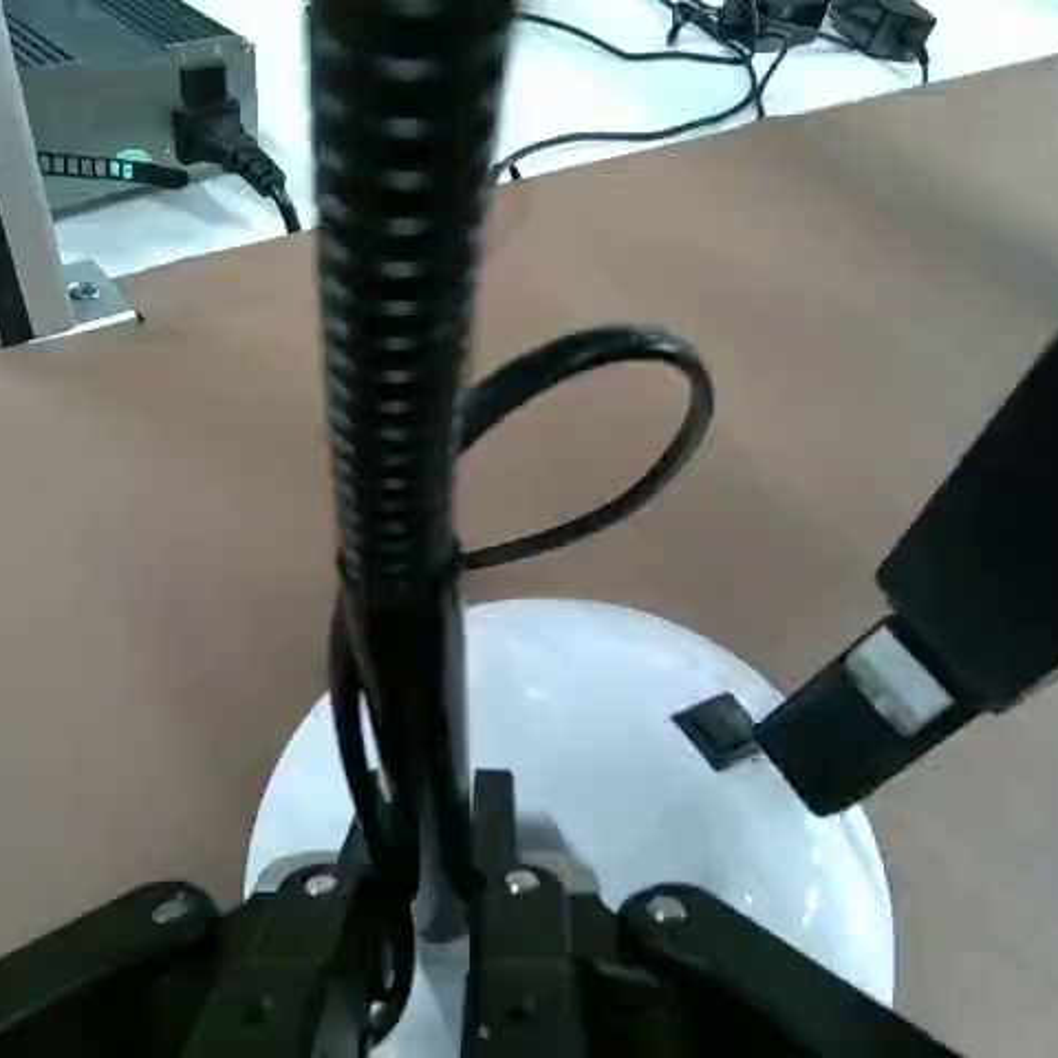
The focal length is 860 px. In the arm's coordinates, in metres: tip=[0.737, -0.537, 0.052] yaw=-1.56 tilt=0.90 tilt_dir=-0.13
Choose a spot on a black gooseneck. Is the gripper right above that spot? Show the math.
Black gooseneck: at (400, 331)
Where the gripper would land: (423, 906)
Error right in the image ≈ -0.016 m
Error up in the image ≈ -0.020 m (measured in the arm's xy plane; from this camera angle, the point appears above the landing spot)
Image right, in the arm's axes = (cos(yaw), sin(yaw)) = (cos(-1.56), sin(-1.56)) = (0.011, -1.000)
Image up, in the arm's axes = (-sin(yaw), cos(yaw)) = (1.000, 0.011)
Move = error right · image right + error up · image up = -0.016 · (0.011, -1.000) + (-0.020) · (1.000, 0.011) = (-0.020, 0.016) m
Goal = tip + move = (0.737, -0.537) + (-0.020, 0.016) = (0.717, -0.521) m
Distance to move = √((-0.020)² + 0.016²) = 0.026 m
Lined up (within 0.02 m)? 0.026 ≥ 0.02, so no
